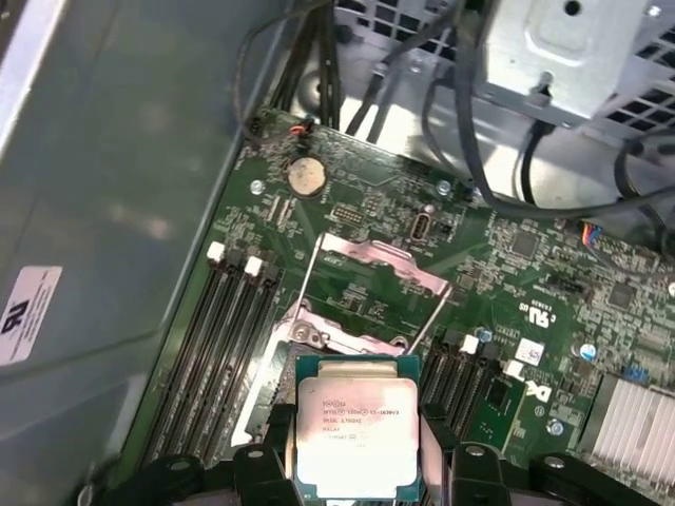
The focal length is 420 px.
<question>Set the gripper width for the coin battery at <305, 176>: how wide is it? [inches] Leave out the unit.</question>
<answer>0.8</answer>
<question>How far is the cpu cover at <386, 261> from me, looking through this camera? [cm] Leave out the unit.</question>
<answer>22.5</answer>
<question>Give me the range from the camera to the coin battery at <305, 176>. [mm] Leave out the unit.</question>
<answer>223</answer>
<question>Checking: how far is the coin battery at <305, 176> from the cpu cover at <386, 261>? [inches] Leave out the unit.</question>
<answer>2.5</answer>
